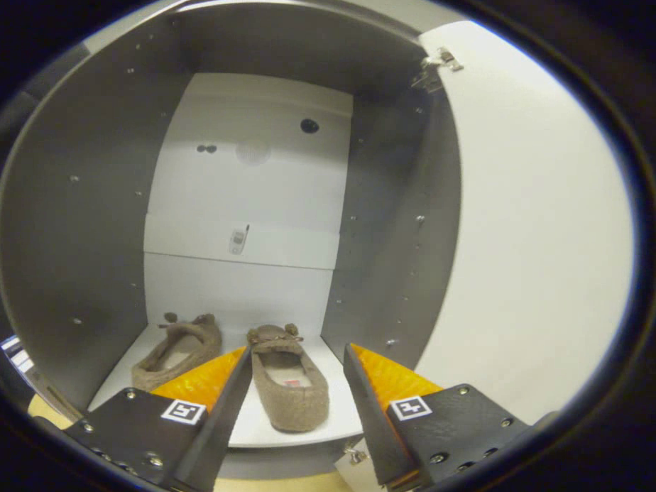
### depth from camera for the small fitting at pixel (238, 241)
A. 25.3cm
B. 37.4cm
B. 37.4cm

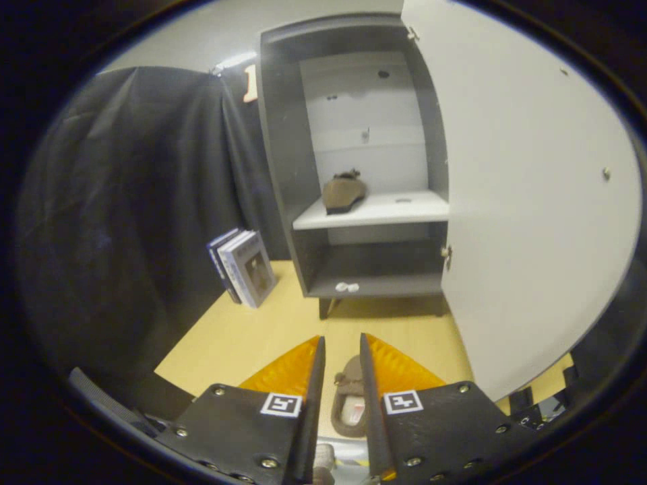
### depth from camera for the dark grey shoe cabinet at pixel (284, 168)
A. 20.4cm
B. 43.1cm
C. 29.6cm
B. 43.1cm

